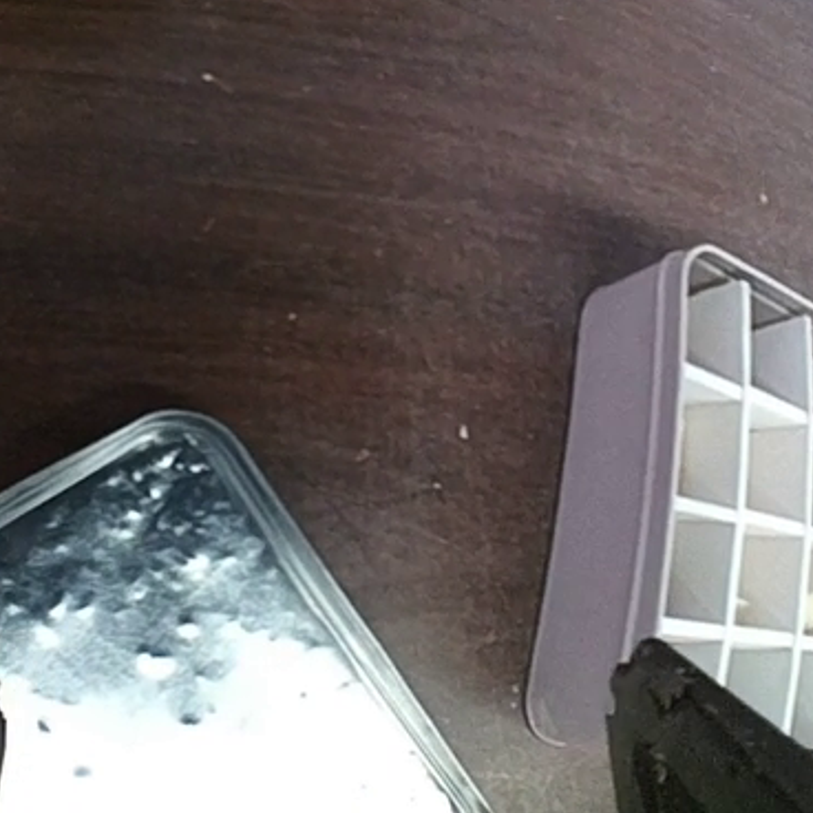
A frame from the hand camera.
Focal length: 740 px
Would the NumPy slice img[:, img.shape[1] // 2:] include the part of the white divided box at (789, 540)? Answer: Yes
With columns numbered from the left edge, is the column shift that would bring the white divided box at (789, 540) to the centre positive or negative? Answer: Negative
